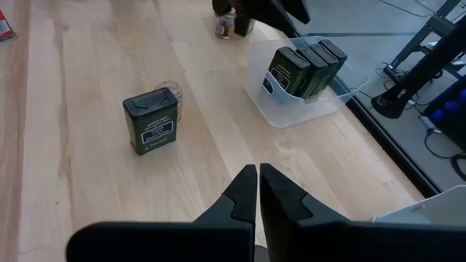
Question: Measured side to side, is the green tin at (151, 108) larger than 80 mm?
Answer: no

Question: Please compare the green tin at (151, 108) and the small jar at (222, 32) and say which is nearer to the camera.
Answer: green tin

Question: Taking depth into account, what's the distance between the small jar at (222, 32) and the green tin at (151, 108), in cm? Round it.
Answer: 33

